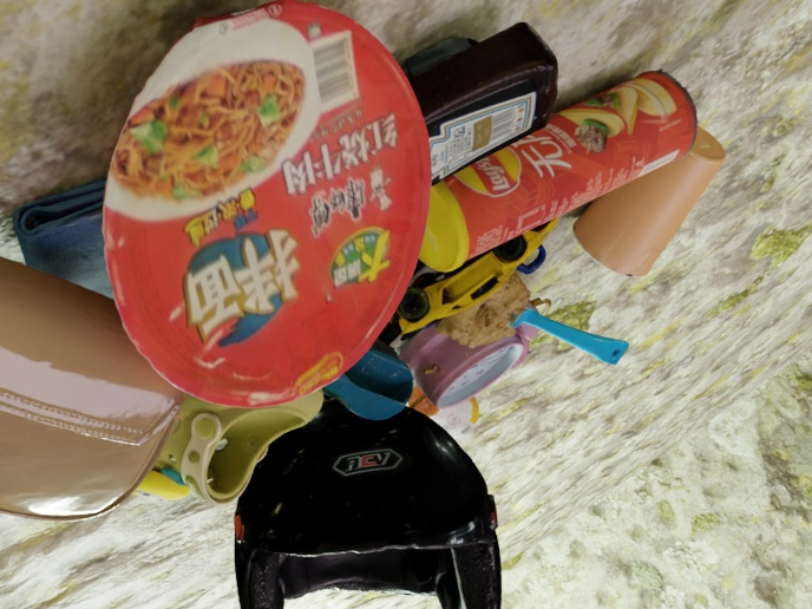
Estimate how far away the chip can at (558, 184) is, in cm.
75.7
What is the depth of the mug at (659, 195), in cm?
92.2
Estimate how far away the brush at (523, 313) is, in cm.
95.8
